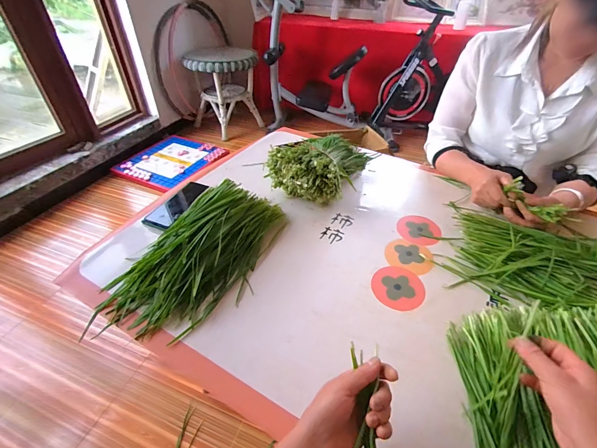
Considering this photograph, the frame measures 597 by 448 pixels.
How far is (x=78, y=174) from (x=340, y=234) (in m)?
1.816

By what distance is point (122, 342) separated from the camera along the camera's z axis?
3.804 ft

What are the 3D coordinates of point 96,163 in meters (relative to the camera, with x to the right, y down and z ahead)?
(-1.264, -0.376, 1.907)

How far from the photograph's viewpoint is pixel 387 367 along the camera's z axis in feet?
1.146

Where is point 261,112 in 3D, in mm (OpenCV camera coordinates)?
(-321, -957, 2619)

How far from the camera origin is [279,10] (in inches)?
85.72

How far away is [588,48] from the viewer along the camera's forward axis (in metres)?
0.658

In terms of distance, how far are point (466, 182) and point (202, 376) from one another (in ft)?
3.704

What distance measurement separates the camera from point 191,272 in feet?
1.721

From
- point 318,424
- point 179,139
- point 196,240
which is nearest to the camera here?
point 318,424

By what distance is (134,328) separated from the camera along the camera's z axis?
487 mm

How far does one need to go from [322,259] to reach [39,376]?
1235 millimetres

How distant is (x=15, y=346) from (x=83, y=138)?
138.5cm

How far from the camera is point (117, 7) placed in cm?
200.8

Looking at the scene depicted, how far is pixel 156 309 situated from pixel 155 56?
226.7 centimetres

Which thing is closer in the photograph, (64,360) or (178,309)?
(178,309)

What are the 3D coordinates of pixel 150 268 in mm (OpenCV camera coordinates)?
(-258, 77, 532)

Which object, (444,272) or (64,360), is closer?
(444,272)

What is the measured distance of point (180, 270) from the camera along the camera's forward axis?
524 mm

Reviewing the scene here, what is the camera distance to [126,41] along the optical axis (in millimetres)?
2088

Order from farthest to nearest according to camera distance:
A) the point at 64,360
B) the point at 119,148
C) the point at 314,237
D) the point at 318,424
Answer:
the point at 119,148 → the point at 64,360 → the point at 314,237 → the point at 318,424

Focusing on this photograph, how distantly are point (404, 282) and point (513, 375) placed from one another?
0.729 ft

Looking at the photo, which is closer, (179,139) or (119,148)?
(119,148)
